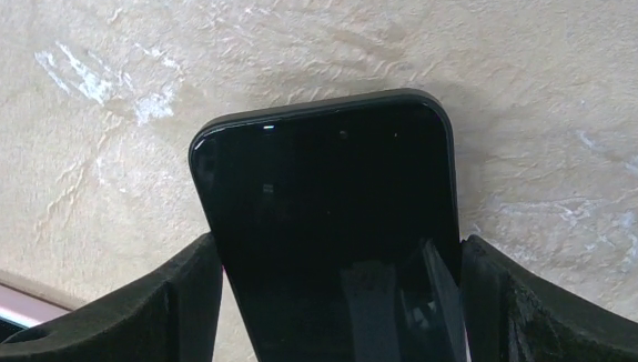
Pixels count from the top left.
Input: In this picture, how far from the camera is the black phone at column 342, row 255? Answer in a sentence.
Output: I'd estimate 13.9 cm.
Input: How long would a straight line from the spot at pixel column 261, row 1 to the spot at pixel column 566, row 36 be? Tell me briefly.
Output: About 8.7 cm apart.
Input: Tell me how far into the scene the spot at pixel column 618, row 331 sits, measured from the camera. Tell me briefly.
Output: Looks like 7.1 cm.
Input: Estimate depth: the spot at pixel column 353, row 160. Tell me briefly.
Output: Roughly 12.8 cm from the viewpoint.
Input: Please give distance of the spot at pixel column 618, row 331 from the black phone at column 342, row 255. Tell me briefly.
Output: Looks like 7.8 cm.
Input: How far into the scene is the spot at pixel column 261, row 1, counting from the camera? Answer in a sentence.
Output: It's about 14.1 cm away.
Input: what is distance of the spot at pixel column 428, row 265 to the camera
Tell me briefly.
Output: Approximately 13.9 cm.
